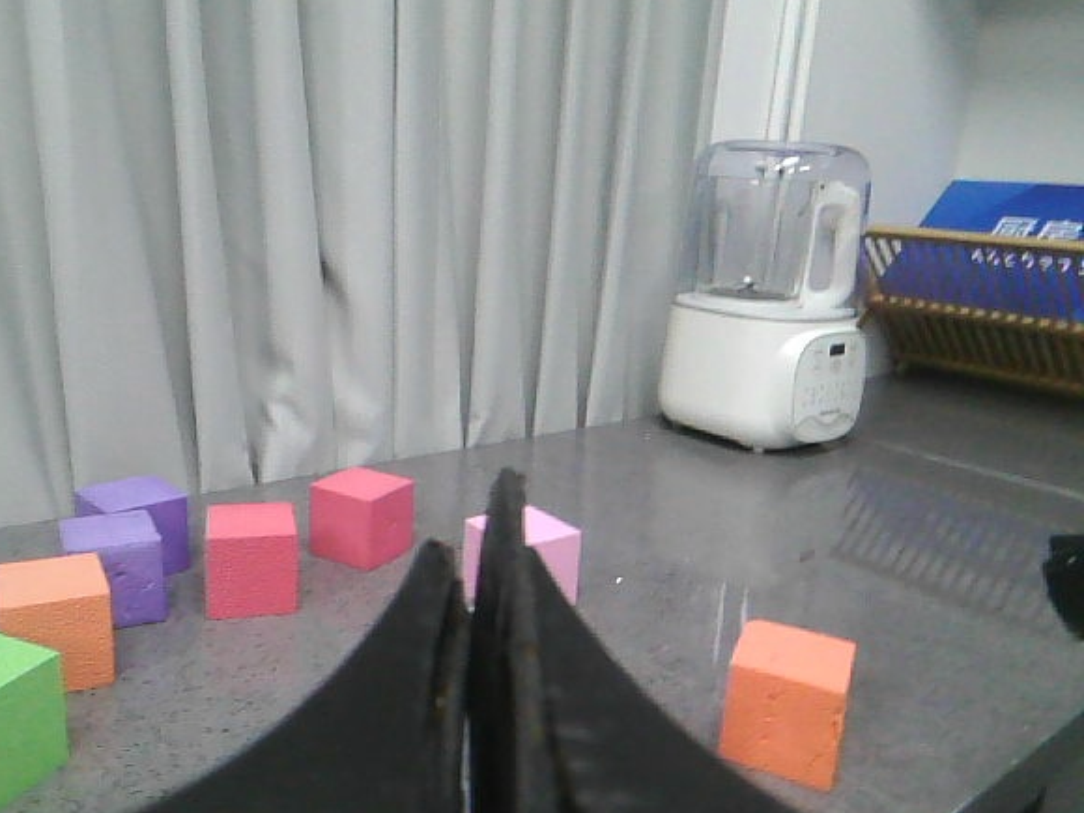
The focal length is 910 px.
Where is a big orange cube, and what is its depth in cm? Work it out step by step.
Position in the image: (791, 671)
Edges: (775, 773), (797, 629)
Apparent size = sqrt((797 - 775)**2 + (773 - 629)**2) = 146 px
Actual size ~ 7.9 cm
Distance = focal length * actual size / apparent size = 910 * 7.9 / 146 = 49.2 cm
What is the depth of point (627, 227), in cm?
111.6
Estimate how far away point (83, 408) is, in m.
0.768
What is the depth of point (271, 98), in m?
0.812
